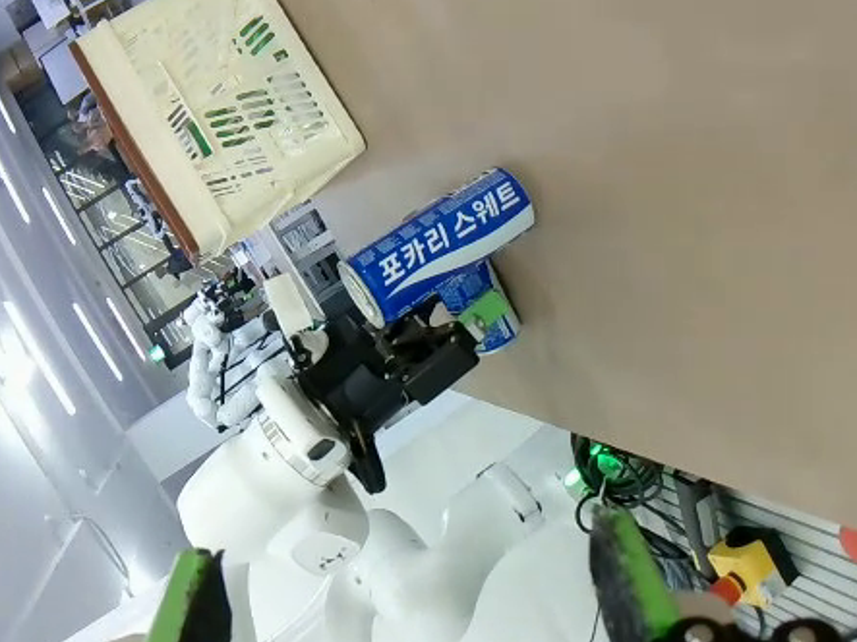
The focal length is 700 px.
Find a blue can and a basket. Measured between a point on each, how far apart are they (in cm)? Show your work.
Blue can: at (397, 271), depth: about 44.7 cm
Basket: at (215, 97), depth: about 62.8 cm
Offset across the image: about 26.8 cm
Depth offset = 62.8 - 44.7 = 18.1 cm
Distance = sqrt(offset across the image^2 + depth offset^2) = sqrt(26.8^2 + 18.1^2) = 32.3 cm
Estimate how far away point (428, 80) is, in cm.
49.4
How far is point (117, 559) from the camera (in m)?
4.437
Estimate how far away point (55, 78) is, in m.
5.618
